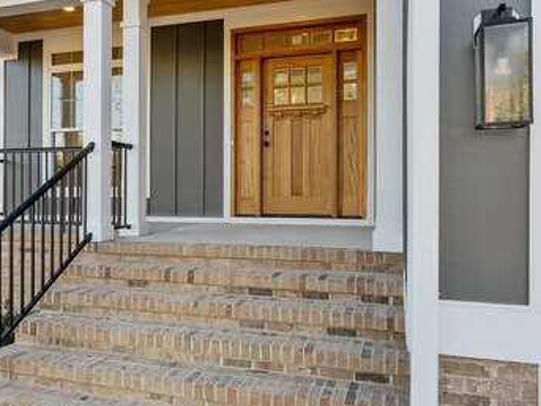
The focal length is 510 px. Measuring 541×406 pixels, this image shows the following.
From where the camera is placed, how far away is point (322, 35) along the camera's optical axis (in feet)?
18.6

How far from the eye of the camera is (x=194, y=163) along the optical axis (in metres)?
5.99

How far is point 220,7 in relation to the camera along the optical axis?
5.69 metres

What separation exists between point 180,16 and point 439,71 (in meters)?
4.53

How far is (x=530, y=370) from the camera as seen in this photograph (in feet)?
6.77

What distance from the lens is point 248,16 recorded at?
5.73 m

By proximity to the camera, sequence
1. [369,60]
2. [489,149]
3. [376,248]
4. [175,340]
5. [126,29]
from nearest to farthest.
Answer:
1. [489,149]
2. [175,340]
3. [376,248]
4. [126,29]
5. [369,60]

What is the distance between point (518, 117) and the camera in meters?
1.93

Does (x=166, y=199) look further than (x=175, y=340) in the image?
Yes

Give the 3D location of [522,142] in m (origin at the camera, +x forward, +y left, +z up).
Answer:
(2.01, -0.90, 0.22)

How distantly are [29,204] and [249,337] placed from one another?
165 cm

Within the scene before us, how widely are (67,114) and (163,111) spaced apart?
1405 mm

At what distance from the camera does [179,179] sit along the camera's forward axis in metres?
6.05

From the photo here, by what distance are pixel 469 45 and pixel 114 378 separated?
231 centimetres

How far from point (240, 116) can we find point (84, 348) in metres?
3.49

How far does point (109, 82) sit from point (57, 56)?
282cm

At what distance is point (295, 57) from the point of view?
5.74 meters

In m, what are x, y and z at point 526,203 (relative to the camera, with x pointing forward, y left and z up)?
(2.02, -0.91, 0.00)

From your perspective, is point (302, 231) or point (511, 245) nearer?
point (511, 245)

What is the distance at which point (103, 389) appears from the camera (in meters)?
2.74

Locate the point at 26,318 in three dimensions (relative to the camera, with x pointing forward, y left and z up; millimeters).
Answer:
(3193, 1599, -756)

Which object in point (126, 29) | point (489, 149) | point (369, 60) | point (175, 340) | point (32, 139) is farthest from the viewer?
point (32, 139)

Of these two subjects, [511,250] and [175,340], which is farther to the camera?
[175,340]
